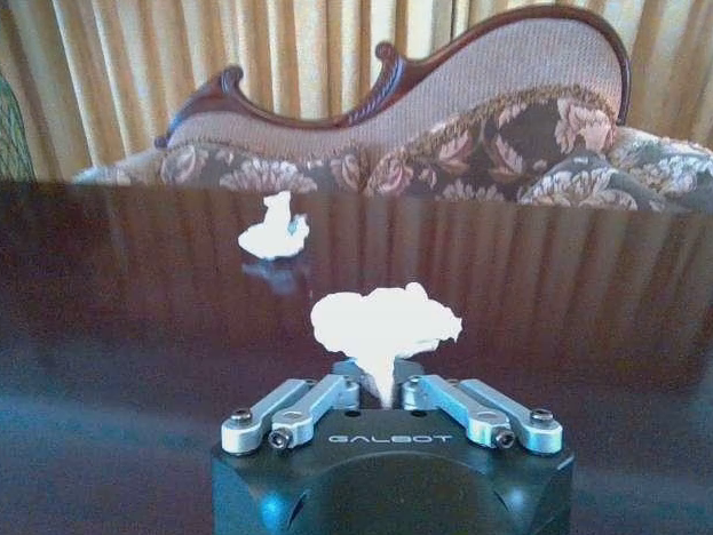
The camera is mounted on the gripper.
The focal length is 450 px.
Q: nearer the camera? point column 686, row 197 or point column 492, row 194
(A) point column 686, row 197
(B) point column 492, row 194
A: A
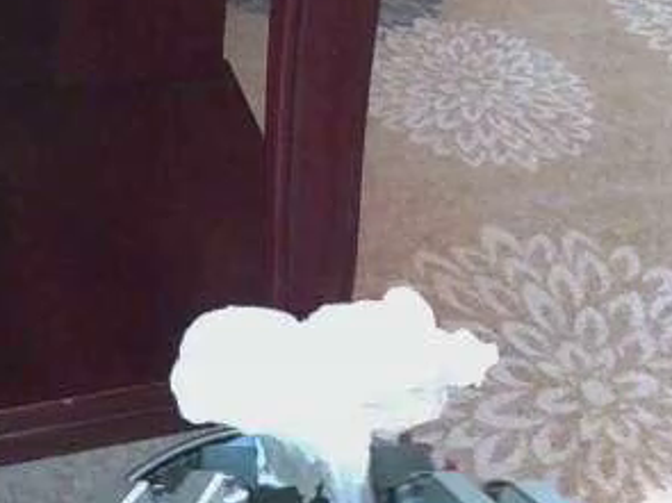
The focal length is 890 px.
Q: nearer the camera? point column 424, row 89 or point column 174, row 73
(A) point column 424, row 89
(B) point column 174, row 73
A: B
